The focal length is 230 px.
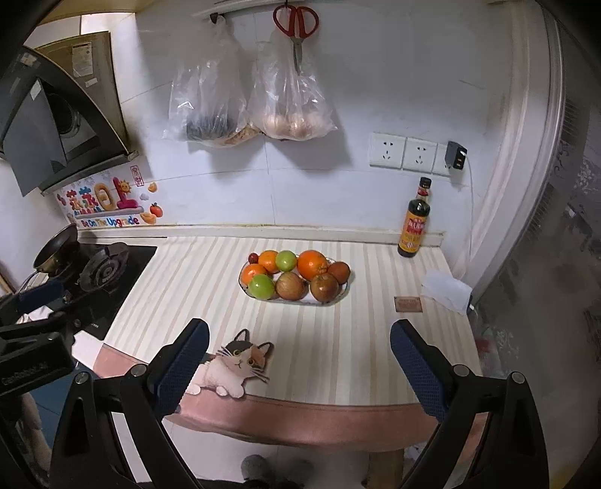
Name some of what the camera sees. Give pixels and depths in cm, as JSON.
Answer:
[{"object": "white oval plate", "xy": [344, 291], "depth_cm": 52.5}, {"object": "sauce bottle", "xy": [415, 222], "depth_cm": 55.4}, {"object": "cat-shaped mat", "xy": [232, 367], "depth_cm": 41.3}, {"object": "brown card", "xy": [408, 303], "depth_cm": 51.3}]

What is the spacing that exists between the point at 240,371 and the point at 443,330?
18.34 inches

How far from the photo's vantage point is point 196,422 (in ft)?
1.07

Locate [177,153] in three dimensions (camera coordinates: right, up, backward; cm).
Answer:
(-34.6, 26.3, -55.8)

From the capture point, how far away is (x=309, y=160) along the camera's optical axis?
55.3 centimetres

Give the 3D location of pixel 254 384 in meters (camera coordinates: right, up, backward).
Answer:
(-0.090, -0.269, -0.386)

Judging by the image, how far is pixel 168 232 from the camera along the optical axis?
74.6 cm

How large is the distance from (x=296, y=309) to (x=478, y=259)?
52.1cm

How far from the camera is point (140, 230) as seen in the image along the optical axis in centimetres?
75.4

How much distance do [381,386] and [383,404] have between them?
0.04m

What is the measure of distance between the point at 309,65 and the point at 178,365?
0.49 metres

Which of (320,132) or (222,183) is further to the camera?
(222,183)

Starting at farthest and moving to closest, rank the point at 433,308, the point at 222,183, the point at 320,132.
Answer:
the point at 222,183 > the point at 433,308 > the point at 320,132

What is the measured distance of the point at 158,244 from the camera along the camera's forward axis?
0.73m

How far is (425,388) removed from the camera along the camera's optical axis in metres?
0.07

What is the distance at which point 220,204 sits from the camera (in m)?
0.67

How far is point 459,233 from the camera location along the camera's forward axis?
630 mm

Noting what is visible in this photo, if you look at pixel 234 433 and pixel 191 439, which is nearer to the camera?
pixel 234 433
